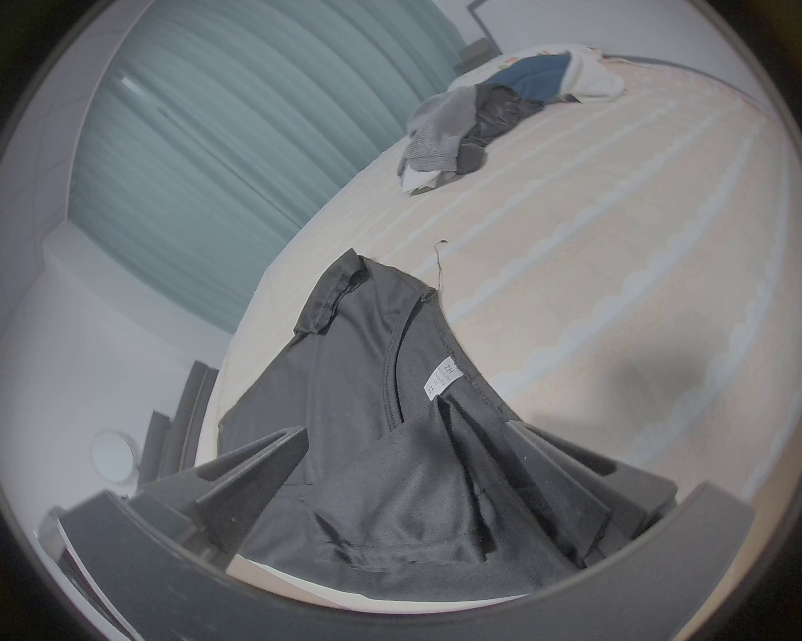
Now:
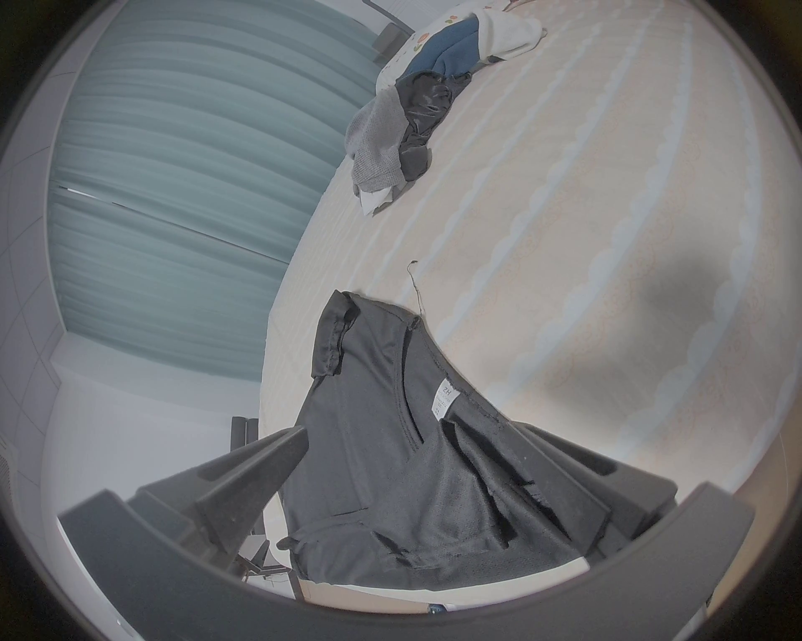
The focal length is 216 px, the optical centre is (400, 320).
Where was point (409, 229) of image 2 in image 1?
[446, 213]
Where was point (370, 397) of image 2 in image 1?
[353, 362]
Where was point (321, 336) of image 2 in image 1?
[319, 290]
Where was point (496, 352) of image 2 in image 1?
[513, 341]
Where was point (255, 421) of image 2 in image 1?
[215, 371]
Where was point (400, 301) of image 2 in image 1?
[418, 274]
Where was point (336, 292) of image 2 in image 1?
[351, 250]
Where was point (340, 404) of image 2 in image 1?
[316, 365]
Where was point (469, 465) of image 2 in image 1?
[458, 454]
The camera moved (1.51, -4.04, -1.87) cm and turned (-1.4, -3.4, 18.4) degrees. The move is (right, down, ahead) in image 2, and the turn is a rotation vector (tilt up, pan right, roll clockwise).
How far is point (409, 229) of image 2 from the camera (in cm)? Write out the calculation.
Match in image 1: (446, 213)
Lens distortion: too large to triangulate
Estimated depth ≈ 28.2 cm
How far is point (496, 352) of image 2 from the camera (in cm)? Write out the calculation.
Match in image 1: (513, 341)
Lens distortion: too large to triangulate
Estimated depth ≈ 15.4 cm
